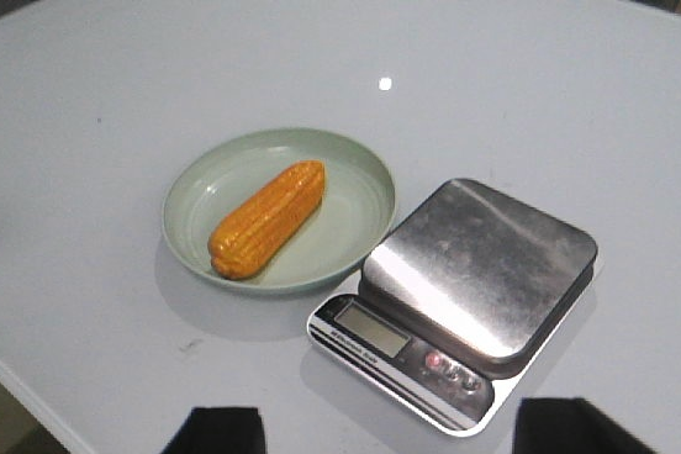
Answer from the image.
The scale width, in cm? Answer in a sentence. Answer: My estimate is 13.9 centimeters.
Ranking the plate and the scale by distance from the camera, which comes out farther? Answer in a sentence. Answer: My answer is the plate.
